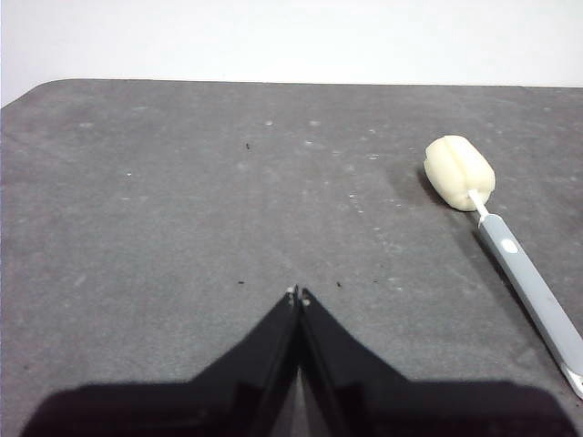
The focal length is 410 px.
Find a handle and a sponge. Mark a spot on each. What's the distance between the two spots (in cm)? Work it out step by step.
Handle: pixel (563, 340), depth ≈ 26.0 cm
Sponge: pixel (456, 168), depth ≈ 39.1 cm
Offset across the image ≈ 12.5 cm
Depth offset = 39.1 - 26.0 = 13.1 cm
Straight-line distance = sqrt(offset across the image^2 + depth offset^2) = sqrt(12.5^2 + 13.1^2) = 18.1 cm
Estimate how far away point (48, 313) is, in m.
0.276
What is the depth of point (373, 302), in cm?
29.6
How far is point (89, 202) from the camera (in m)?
0.390
